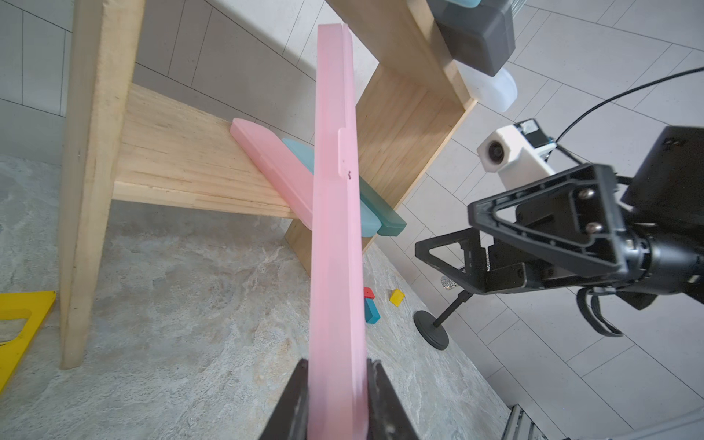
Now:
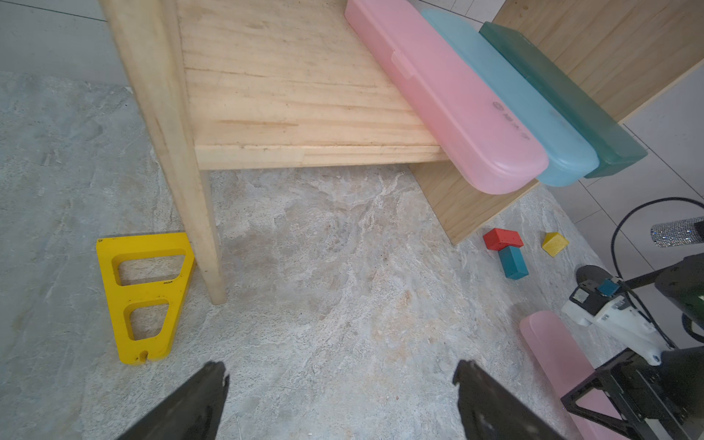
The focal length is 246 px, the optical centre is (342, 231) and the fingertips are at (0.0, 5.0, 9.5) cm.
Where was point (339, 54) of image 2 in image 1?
[224, 151]
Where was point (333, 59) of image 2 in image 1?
[219, 153]
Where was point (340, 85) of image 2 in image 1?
[223, 167]
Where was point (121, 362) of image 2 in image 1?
out of view
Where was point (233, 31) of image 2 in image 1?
[144, 125]
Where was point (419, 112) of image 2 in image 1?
[277, 188]
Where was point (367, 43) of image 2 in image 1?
[244, 148]
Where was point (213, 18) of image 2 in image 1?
[129, 115]
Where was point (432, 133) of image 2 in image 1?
[285, 200]
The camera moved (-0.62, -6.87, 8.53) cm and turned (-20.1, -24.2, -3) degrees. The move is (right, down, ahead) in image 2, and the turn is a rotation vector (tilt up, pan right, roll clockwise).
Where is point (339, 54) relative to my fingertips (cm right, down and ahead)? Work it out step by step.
Same point in image 1: (224, 151)
Lens distortion: small
Without the rotation = (224, 151) rotated by (20.1, 24.2, 3) degrees = (333, 49)
Parallax in x = 333 - 339 = -6 px, too small to triangulate
Estimated depth ≈ 18.8 cm
Right of the camera ≈ -0.2 cm
Down from the camera ≈ -12.6 cm
Offset = (right, down, depth) - fingertips = (-0.2, -12.6, 18.8) - (0.0, 5.0, 9.5) = (-0.2, -17.6, 9.3) cm
Is that point where the fingertips would close? no
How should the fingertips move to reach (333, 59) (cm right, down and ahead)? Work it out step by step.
Same point in image 1: (219, 153)
Lens distortion: small
Without the rotation = (219, 153) rotated by (20.1, 24.2, 3) degrees = (328, 53)
Parallax in y = 53 - 59 = -6 px, too small to triangulate
Estimated depth ≈ 18.2 cm
Right of the camera ≈ -0.6 cm
Down from the camera ≈ -11.9 cm
Offset = (right, down, depth) - fingertips = (-0.6, -11.9, 18.2) - (0.0, 5.0, 9.5) = (-0.6, -16.9, 8.7) cm
Is that point where the fingertips would close? no
